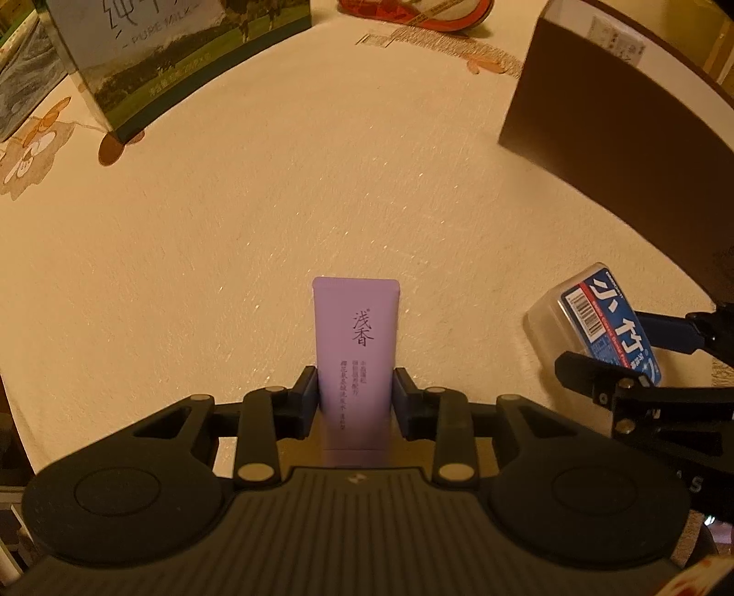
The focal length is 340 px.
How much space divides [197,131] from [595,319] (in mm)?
324

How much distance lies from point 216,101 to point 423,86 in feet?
0.65

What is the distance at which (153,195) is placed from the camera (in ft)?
0.75

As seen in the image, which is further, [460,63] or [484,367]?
[460,63]

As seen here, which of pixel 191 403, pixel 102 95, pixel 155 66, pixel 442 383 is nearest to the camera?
pixel 191 403

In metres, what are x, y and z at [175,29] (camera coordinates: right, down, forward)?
(-0.168, -0.243, 0.210)

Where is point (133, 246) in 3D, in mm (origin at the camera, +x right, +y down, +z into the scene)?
(-163, -33, 209)

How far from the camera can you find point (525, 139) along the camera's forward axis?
8.71 inches

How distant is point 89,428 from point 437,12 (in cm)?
53.5

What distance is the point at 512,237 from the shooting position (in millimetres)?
208

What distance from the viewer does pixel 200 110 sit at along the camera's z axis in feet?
0.88

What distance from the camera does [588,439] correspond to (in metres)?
0.06

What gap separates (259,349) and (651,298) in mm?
281

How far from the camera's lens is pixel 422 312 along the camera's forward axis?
189mm

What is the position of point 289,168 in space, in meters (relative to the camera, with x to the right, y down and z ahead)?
(-0.049, -0.089, 0.232)

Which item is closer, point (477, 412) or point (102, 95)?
point (477, 412)

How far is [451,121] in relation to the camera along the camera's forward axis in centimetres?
25.3

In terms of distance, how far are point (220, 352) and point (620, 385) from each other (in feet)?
0.65

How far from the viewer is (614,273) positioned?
19.8 cm

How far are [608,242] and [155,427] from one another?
290 millimetres

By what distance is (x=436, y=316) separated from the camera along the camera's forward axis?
18.8 cm

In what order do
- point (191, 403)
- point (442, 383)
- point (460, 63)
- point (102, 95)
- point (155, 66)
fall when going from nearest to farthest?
1. point (191, 403)
2. point (442, 383)
3. point (102, 95)
4. point (155, 66)
5. point (460, 63)
